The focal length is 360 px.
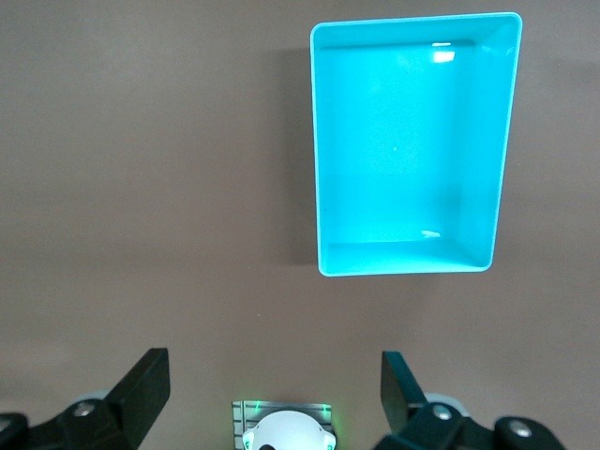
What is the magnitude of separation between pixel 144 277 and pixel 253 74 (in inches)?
15.31

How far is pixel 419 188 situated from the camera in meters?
0.571

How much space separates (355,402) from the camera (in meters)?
0.710

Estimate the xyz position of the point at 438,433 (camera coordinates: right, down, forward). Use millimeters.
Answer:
(36, 55, 95)

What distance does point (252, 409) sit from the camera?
0.723 m

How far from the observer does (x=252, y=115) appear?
546 millimetres

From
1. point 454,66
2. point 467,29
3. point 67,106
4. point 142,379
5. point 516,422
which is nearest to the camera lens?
point 516,422

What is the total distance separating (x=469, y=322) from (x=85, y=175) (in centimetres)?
70.0

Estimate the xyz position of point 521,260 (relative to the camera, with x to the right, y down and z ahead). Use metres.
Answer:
(0.369, 0.057, 0.605)

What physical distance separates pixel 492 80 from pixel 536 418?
0.655 m

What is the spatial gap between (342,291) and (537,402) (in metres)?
0.453

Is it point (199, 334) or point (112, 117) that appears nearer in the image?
point (112, 117)

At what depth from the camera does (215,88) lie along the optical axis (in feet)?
1.757

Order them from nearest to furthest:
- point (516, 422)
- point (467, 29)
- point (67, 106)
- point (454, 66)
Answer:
point (516, 422)
point (467, 29)
point (454, 66)
point (67, 106)

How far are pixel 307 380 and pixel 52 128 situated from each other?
0.615m

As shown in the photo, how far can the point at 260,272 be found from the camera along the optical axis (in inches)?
24.72

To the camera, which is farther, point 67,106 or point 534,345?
point 534,345

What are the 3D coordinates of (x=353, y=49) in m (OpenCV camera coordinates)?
(0.074, -0.252, 0.513)

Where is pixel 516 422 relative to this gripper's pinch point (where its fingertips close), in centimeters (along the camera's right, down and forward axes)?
(6.9, -0.6, -6.6)

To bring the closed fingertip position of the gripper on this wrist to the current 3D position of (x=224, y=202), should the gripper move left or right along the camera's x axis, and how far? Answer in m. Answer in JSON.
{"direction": "left", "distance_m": 0.115}

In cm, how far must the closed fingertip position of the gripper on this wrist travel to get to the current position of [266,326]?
51.6

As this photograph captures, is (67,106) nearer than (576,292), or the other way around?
(67,106)

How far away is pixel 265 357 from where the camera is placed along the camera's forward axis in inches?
26.88

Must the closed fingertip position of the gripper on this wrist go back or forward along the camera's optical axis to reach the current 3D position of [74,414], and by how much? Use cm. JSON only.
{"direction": "back", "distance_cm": 6.2}

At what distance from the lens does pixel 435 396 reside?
69.7 centimetres

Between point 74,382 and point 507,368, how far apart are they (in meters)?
0.841

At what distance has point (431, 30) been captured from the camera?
1.477 ft
